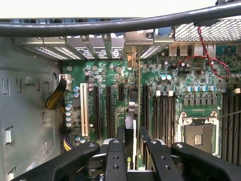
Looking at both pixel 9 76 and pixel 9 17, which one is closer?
pixel 9 17

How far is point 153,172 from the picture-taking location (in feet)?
0.261

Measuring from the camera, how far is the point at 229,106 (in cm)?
25.9

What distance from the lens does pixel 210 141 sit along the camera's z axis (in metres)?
0.263

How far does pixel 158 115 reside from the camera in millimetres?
254

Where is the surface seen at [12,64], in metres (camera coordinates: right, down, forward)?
(-0.098, -0.025, 0.133)

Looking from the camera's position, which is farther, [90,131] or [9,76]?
[90,131]

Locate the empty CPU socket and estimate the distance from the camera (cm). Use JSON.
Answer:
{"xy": [198, 135], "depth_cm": 26.1}

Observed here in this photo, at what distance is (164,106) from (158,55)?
0.087m

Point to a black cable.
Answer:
(113,26)

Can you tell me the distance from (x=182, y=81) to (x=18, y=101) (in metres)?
0.236

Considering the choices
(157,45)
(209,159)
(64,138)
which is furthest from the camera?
(64,138)

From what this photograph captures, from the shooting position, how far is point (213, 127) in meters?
0.264

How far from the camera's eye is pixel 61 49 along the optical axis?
0.158 m

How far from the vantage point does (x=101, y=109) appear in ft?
0.825

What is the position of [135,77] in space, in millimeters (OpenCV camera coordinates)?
(26, -24, 251)

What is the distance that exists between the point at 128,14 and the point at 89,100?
17.6 cm

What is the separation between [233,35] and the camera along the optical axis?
0.623 feet

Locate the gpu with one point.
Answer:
(130, 109)

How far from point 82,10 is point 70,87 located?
16.4 cm

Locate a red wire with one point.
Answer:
[210, 60]
